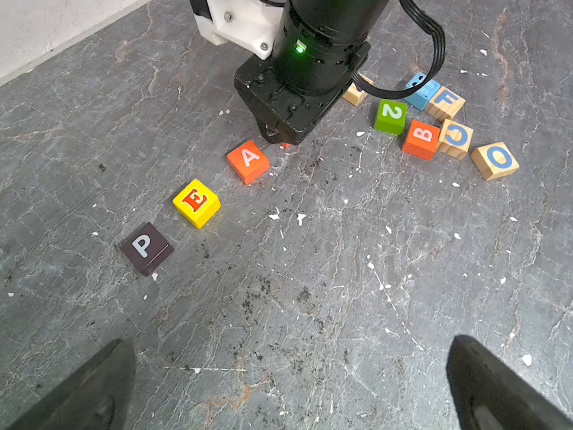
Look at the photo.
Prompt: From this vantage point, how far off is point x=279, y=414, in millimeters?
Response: Roughly 245 mm.

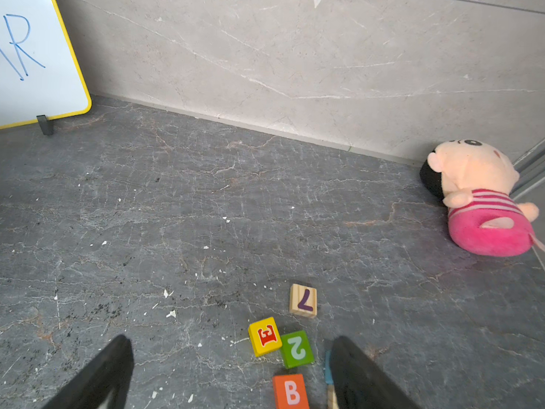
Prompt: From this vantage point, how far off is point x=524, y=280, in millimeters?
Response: Roughly 413 mm.

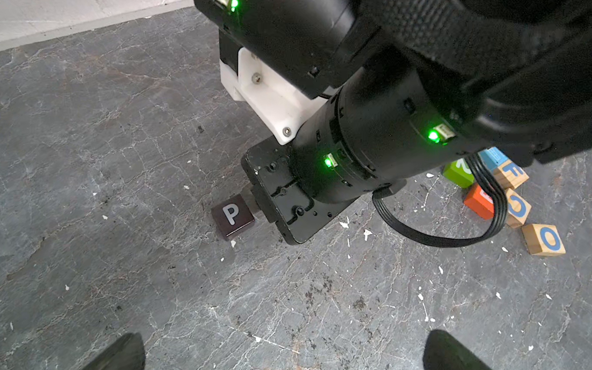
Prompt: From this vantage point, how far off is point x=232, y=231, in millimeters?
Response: Roughly 254 mm.

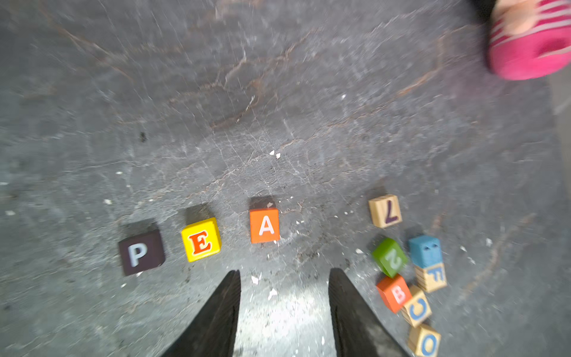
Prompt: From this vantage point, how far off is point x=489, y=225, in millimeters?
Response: Roughly 288 mm.

